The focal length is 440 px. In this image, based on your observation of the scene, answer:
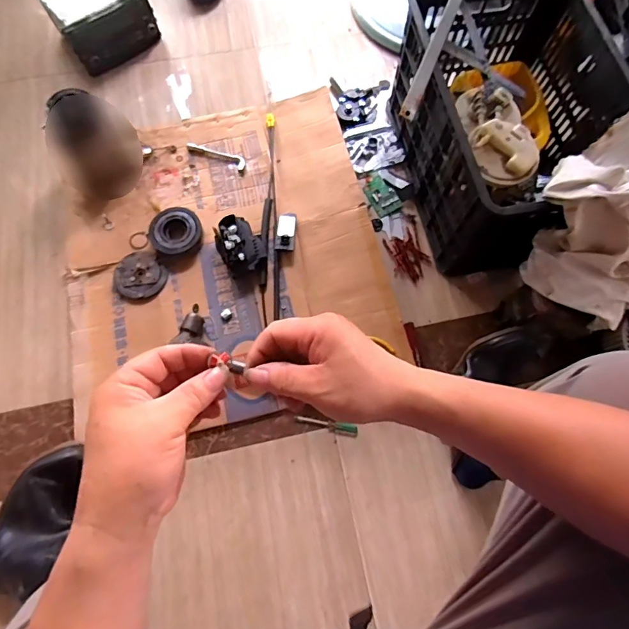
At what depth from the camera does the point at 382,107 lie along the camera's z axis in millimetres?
1026

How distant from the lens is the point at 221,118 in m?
1.014

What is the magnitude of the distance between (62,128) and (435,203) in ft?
2.480

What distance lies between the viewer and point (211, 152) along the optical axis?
0.983 meters

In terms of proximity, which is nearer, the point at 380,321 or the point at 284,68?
the point at 380,321

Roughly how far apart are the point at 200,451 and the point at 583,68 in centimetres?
103.3

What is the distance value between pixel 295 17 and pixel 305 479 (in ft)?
3.777

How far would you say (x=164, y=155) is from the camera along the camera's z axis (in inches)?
38.65

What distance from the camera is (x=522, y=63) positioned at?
3.024 ft

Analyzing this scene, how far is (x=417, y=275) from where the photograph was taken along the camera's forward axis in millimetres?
916

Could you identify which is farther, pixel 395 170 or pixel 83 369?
pixel 395 170

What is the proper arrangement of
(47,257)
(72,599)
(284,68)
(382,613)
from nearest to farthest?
(72,599) < (382,613) < (47,257) < (284,68)

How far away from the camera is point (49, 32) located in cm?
112.9

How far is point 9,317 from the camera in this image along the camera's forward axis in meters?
0.906

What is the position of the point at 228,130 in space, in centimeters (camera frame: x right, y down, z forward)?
(-20.2, -43.3, 99.9)

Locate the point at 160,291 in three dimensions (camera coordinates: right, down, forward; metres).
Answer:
(-0.311, -0.048, 0.889)

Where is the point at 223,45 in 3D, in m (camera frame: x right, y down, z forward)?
(-0.240, -0.708, 1.099)

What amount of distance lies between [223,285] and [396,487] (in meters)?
0.510

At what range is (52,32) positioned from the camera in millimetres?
1126

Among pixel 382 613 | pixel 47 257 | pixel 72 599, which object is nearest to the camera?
pixel 72 599

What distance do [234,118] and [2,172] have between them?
540 mm

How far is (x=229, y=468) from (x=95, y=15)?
1.037 m

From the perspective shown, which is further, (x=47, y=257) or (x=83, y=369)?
(x=47, y=257)
